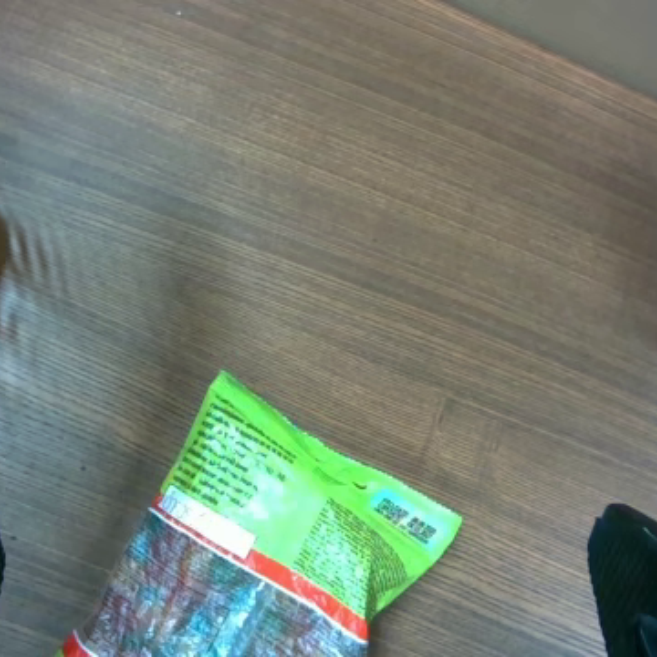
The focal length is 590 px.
Q: How far ahead, along the approach direction, is the snack bag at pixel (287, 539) from the gripper fingers? No need to be exact.
A: about 130 mm
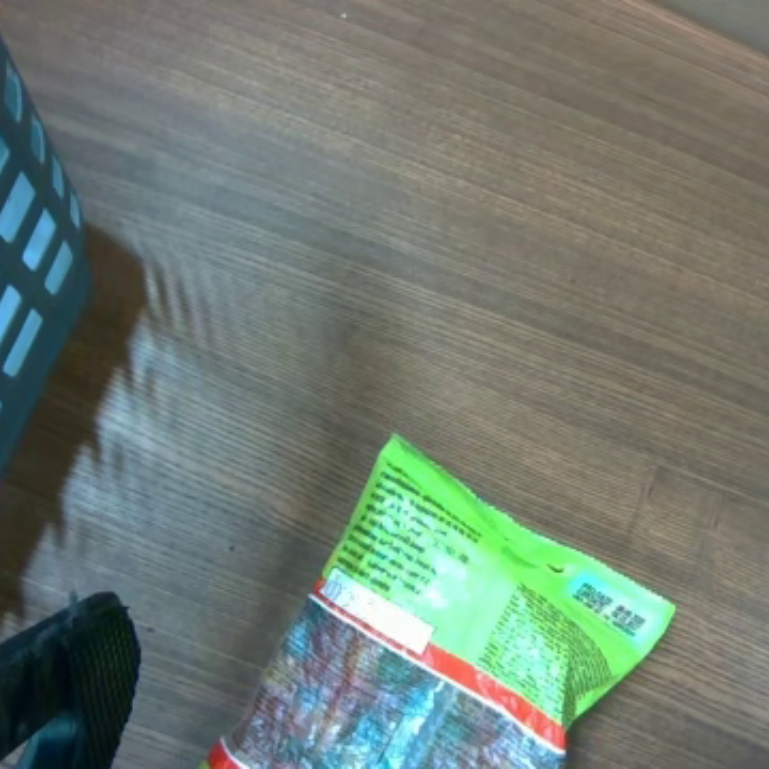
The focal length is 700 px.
Q: How far ahead, along the approach direction, is the snack bag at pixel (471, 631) from the gripper fingers? No need to be exact.
A: about 130 mm
